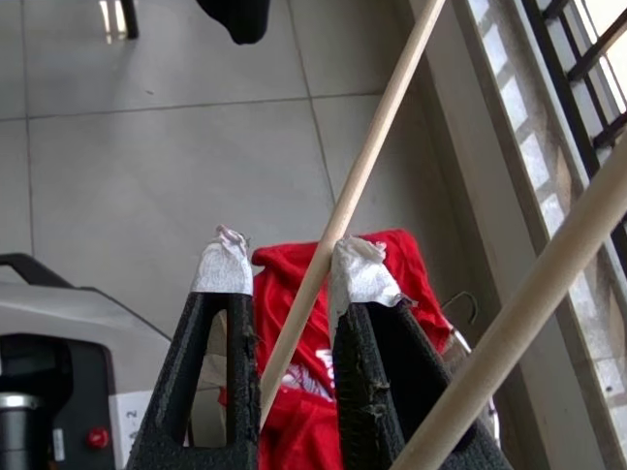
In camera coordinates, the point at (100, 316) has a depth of 89.4 cm.
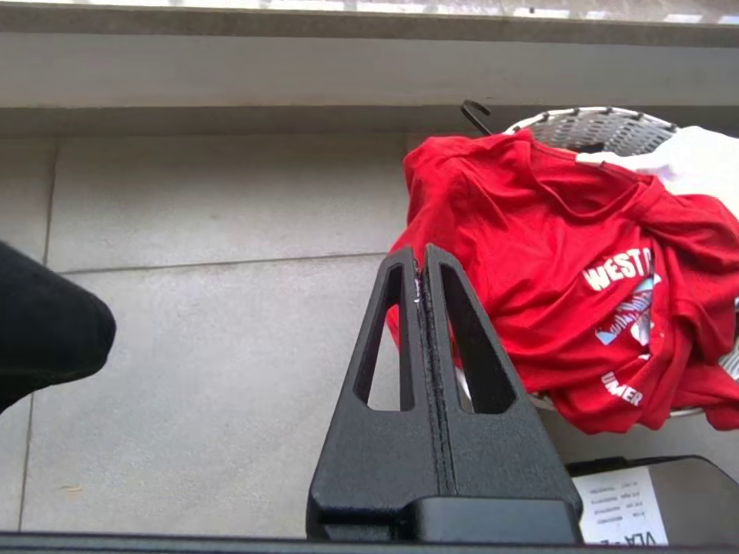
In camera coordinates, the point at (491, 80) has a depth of 84.0 cm.
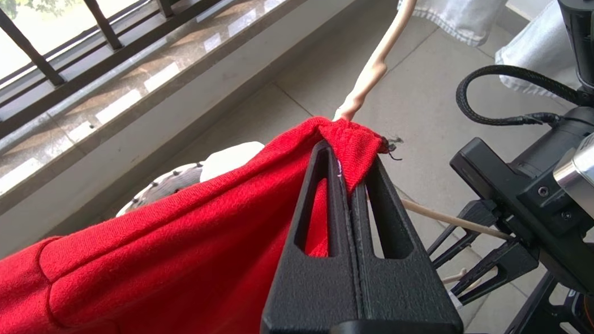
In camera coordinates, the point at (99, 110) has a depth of 76.9 cm.
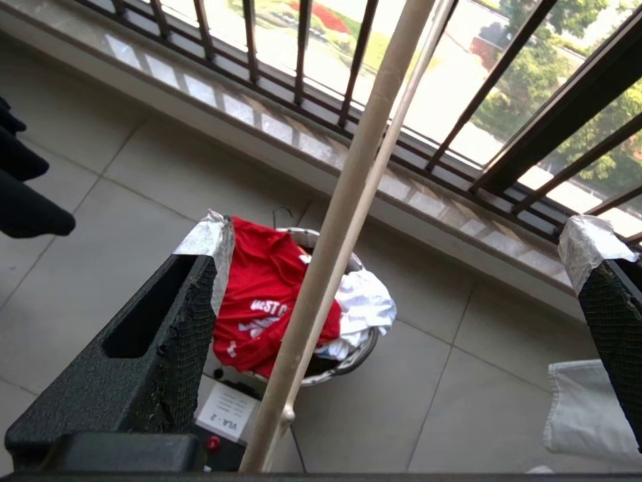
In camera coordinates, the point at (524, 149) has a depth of 94.2 cm.
